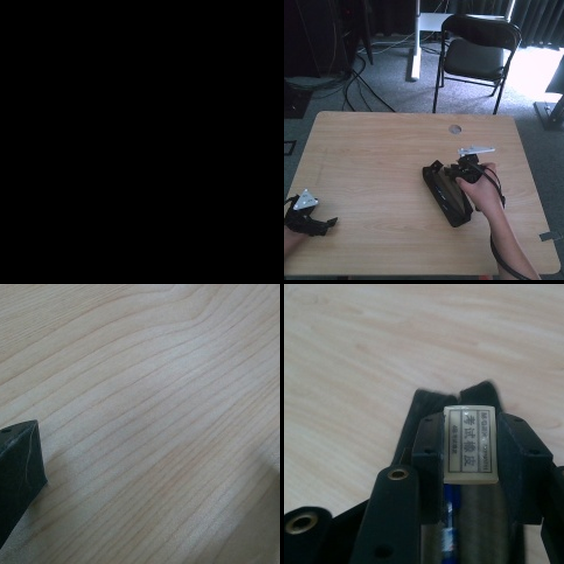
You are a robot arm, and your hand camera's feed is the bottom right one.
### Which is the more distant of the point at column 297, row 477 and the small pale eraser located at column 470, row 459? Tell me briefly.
The point at column 297, row 477, it's more distant.

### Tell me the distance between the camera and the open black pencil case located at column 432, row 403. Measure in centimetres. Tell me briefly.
Roughly 18.7 centimetres from the viewpoint.

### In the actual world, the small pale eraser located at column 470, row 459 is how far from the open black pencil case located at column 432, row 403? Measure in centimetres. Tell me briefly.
The distance is about 8.6 centimetres.

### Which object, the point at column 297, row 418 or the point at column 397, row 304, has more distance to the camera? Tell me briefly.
The point at column 397, row 304, I'd say.

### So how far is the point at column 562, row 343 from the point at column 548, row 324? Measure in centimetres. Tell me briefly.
Looks like 3.2 centimetres.

